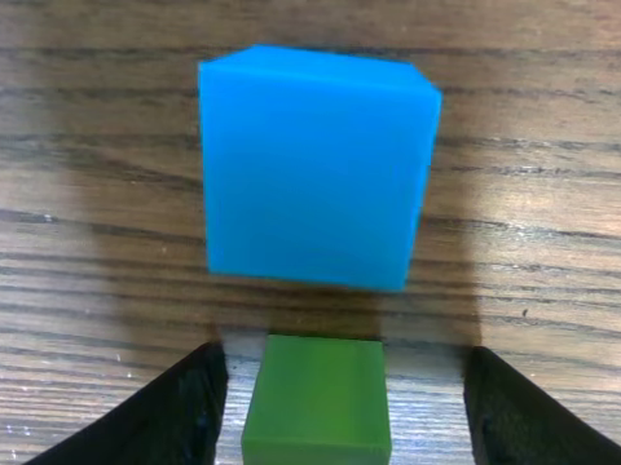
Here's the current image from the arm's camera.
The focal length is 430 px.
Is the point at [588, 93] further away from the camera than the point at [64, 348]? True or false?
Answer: false
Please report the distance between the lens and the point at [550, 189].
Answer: 7.5 centimeters
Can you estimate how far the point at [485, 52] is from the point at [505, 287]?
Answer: 4.7 centimeters
